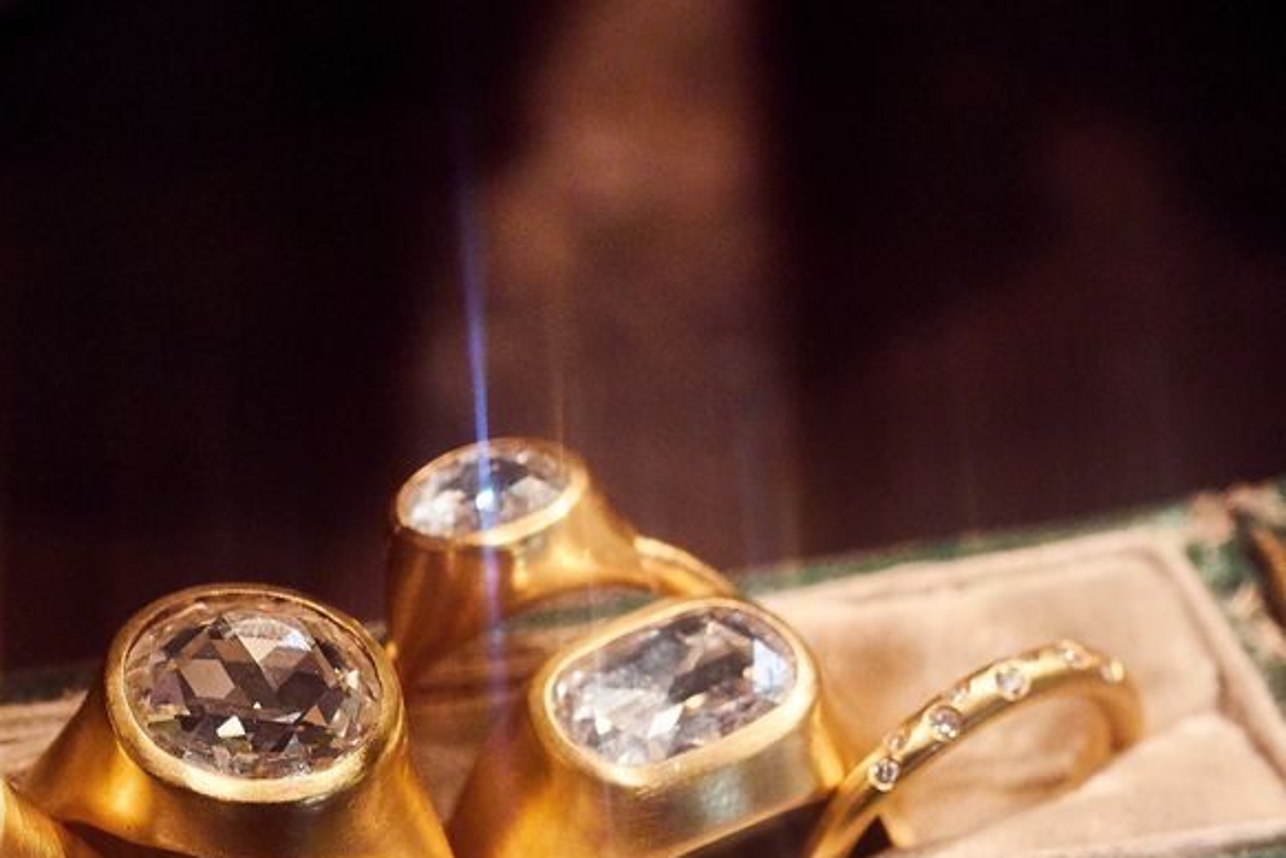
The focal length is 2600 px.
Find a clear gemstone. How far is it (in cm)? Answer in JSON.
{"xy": [673, 684], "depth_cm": 14.5}
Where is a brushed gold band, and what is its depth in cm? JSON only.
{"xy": [254, 810], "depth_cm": 13.3}
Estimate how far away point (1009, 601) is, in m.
0.169
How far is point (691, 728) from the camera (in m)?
0.144
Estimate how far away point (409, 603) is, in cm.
16.0
